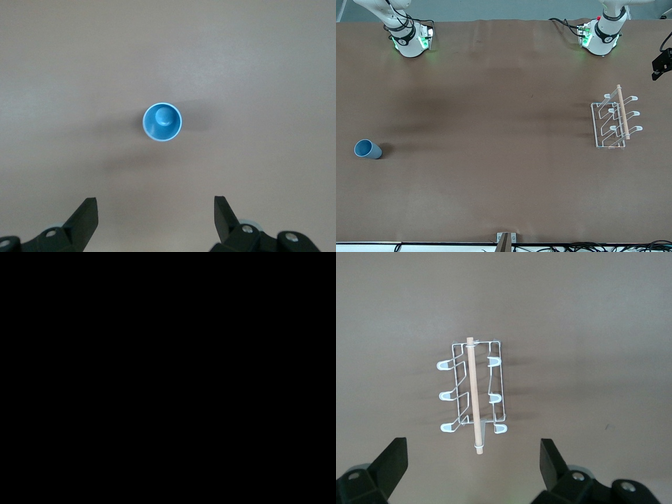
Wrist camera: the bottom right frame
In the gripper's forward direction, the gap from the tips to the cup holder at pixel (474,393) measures 30 cm.
